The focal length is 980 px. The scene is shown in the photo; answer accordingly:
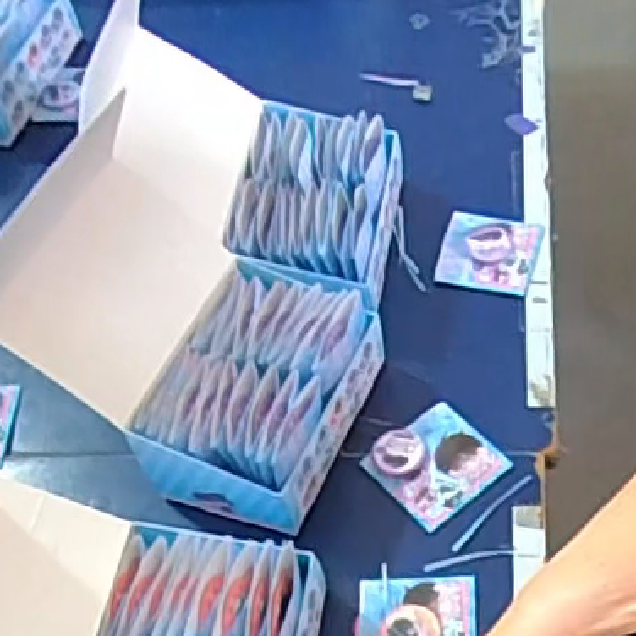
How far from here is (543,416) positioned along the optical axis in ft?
2.044

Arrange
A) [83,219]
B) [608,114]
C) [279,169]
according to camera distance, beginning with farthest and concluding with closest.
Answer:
[608,114] > [279,169] > [83,219]

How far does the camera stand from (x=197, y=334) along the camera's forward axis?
62.3 cm

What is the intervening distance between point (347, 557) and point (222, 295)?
7.27 inches

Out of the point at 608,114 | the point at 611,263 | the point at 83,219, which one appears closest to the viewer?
the point at 83,219

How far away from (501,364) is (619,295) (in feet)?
3.153

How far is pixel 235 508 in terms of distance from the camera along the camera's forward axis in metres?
0.590

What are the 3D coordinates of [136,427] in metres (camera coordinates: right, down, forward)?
(-0.104, 0.065, 0.581)

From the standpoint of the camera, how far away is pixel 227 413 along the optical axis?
0.584 metres

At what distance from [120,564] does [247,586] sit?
69 millimetres

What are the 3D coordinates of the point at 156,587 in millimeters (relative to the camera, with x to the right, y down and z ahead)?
(-85, 143, 516)

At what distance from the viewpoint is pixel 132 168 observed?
2.115 ft

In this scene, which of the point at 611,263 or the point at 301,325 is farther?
the point at 611,263

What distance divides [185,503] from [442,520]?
6.34 inches

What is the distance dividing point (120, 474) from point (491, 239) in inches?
11.98

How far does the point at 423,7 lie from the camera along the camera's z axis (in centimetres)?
90.6

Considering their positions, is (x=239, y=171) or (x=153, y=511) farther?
(x=239, y=171)

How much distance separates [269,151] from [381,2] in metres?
0.275

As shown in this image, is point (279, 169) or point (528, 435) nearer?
point (528, 435)

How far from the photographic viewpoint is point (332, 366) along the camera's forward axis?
0.585 m

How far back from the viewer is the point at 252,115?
73.3cm

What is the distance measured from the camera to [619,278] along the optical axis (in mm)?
1566

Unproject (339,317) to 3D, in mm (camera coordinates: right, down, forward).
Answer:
(14, 1, 614)
